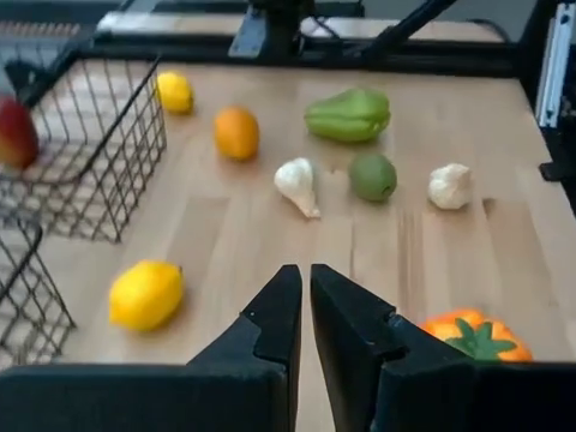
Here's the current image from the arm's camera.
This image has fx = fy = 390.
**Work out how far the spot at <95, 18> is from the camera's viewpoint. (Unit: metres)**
2.561

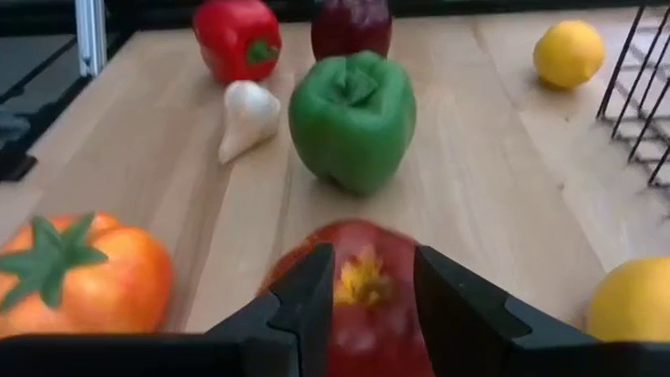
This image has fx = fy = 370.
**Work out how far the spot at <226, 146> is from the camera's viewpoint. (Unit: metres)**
0.283

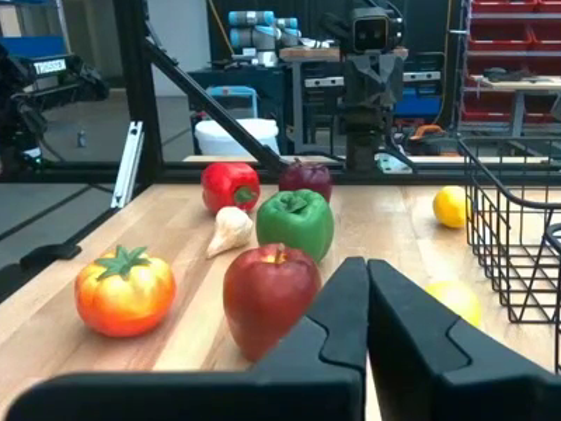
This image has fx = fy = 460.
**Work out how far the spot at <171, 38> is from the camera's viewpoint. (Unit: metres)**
4.631

